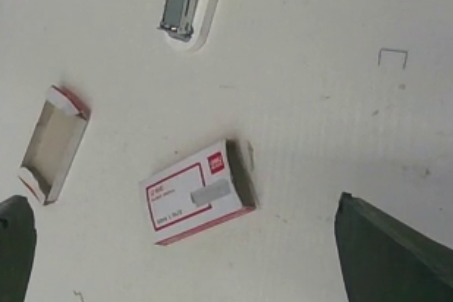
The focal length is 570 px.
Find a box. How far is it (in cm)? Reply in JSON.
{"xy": [204, 192], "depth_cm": 30.4}
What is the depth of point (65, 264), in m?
0.40
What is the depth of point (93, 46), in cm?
38.3
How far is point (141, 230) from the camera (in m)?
0.35
